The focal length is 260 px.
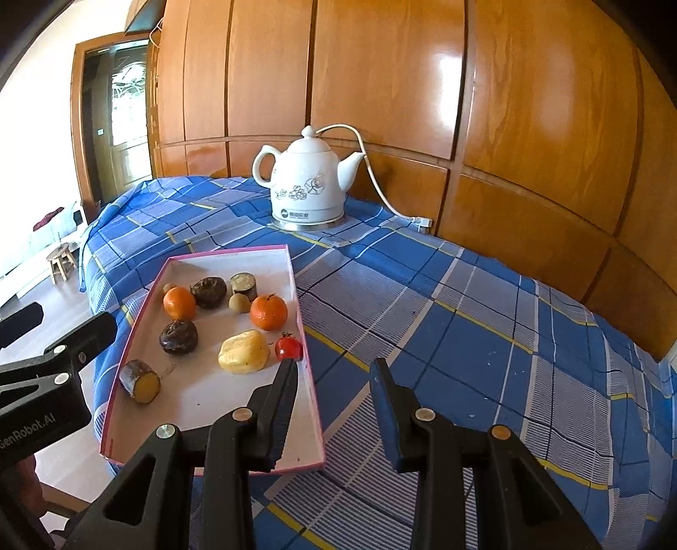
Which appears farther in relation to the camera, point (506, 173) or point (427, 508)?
point (506, 173)

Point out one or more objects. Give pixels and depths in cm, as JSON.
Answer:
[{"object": "white kettle", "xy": [306, 182], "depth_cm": 42.8}, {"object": "cut cylinder", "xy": [244, 286], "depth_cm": 29.9}, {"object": "pink-rimmed tray", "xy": [315, 423], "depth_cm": 17.6}, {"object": "small red fruit", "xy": [288, 347], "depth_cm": 23.5}, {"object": "blue checked cloth", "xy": [465, 338], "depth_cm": 29.3}, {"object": "pale yellow lumpy fruit", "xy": [244, 352], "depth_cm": 21.5}]

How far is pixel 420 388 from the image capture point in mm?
236

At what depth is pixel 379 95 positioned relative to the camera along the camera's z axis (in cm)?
43.6

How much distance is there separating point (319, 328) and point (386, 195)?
409 mm

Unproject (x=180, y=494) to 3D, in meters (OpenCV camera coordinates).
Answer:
(-0.041, 0.053, 0.045)

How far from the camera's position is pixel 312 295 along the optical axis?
331 mm

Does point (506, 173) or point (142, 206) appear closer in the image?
point (506, 173)

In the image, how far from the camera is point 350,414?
20.9cm

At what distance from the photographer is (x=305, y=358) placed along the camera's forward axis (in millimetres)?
227

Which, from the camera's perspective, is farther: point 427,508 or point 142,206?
point 142,206

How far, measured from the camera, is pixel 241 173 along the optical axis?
2.673 ft

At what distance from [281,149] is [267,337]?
625 mm

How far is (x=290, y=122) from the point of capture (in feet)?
1.968

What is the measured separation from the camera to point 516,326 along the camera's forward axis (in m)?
0.311

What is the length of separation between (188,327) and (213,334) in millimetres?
32

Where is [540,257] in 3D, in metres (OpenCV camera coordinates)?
(0.427, -0.078, 0.408)
